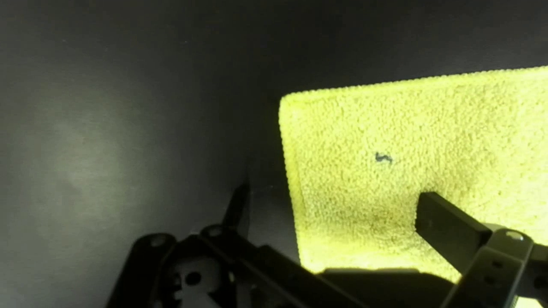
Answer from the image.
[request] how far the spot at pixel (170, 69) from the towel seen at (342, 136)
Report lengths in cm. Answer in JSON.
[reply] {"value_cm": 8.8}
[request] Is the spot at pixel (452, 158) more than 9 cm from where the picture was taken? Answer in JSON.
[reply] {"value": true}
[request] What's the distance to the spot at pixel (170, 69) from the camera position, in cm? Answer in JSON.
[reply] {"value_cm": 14.8}
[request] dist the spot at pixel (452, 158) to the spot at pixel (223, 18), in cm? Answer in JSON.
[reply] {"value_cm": 12.8}
